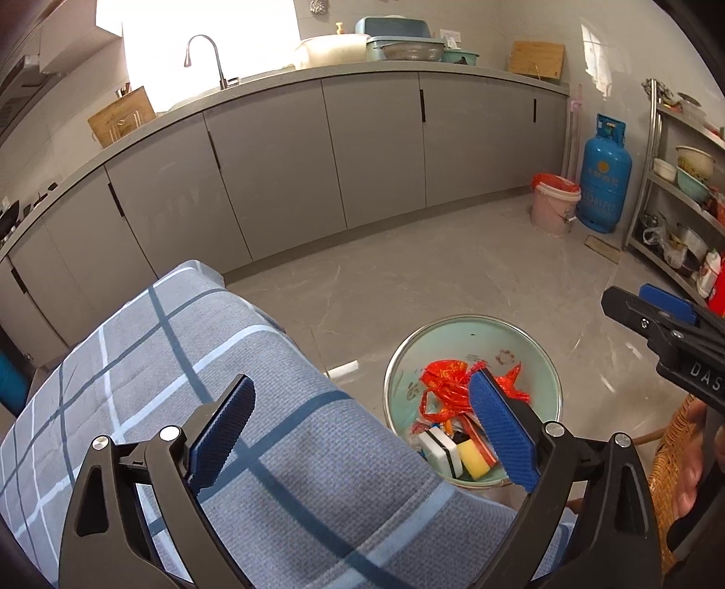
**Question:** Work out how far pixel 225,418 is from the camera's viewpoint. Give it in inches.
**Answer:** roughly 3.2 in

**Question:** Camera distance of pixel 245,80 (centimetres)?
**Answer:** roughly 102.1 cm

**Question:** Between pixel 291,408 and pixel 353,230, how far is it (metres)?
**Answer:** roughly 1.101 m

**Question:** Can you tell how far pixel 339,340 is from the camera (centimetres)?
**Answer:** roughly 86.9 cm

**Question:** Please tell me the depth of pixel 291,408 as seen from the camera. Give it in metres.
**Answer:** roughly 0.184 m

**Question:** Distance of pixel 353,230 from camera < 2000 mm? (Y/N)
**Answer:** Y

